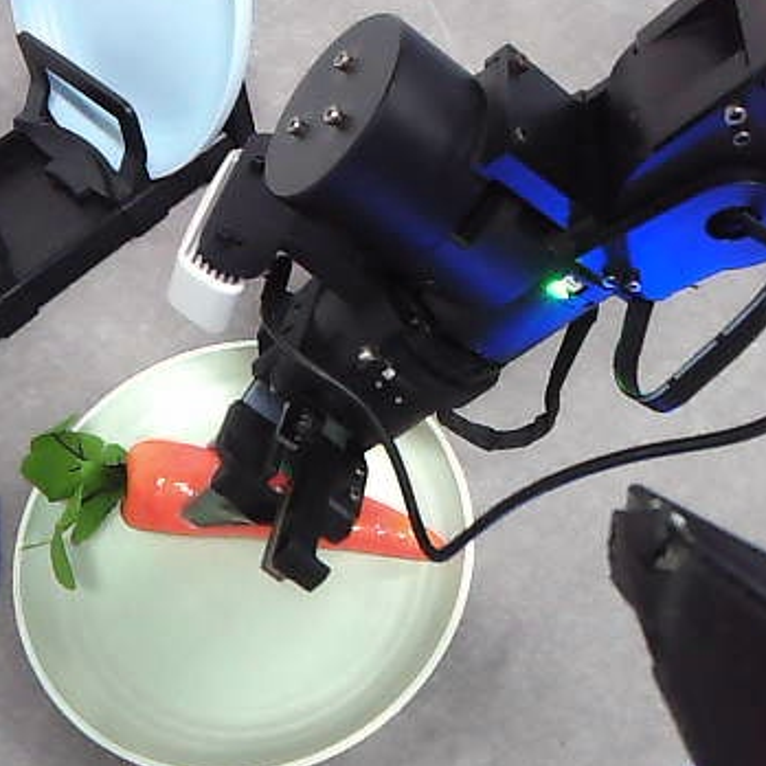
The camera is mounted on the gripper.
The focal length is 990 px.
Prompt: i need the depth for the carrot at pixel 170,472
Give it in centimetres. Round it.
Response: about 44 cm

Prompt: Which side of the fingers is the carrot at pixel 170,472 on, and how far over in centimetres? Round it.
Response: 6 cm to the left

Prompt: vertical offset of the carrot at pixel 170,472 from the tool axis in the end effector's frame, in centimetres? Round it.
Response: 15 cm down

